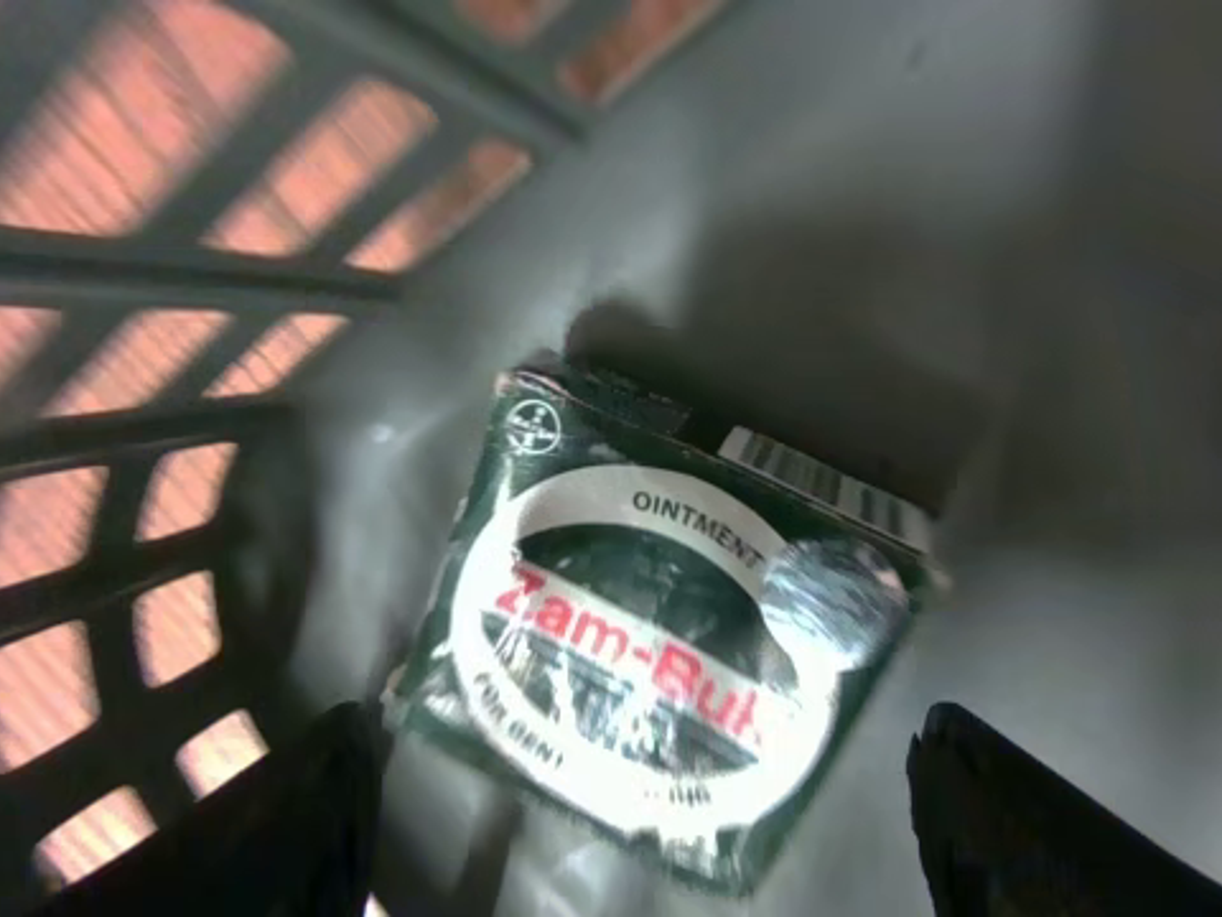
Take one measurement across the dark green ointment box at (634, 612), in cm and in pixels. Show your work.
Real size ≈ 6.2 cm
Edge pixels: (456, 526), (855, 719)
Size in pixels = sqrt((855 - 456)^2 + (719 - 526)^2) = 443 px
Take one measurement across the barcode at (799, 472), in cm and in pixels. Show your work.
Real size ≈ 3.1 cm
Edge pixels: (725, 438), (928, 533)
Size in pixels = sqrt((928 - 725)^2 + (533 - 438)^2) = 224 px
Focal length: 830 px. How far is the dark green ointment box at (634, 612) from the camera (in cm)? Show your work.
Depth = focal length * real size / size in pixels = 830 * 6.2 / 443 = 11.6 cm
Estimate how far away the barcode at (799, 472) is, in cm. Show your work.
Depth = focal length * real size / size in pixels = 830 * 3.1 / 224 = 11.5 cm
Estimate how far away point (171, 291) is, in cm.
8.9
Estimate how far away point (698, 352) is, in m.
0.129
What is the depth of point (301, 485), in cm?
14.6
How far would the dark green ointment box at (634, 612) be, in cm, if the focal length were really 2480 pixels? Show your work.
Depth = focal length * real size / size in pixels = 2480 * 6.2 / 443 = 34.7 cm
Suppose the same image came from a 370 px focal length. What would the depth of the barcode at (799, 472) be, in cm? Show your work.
Depth = focal length * real size / size in pixels = 370 * 3.1 / 224 = 5.1 cm
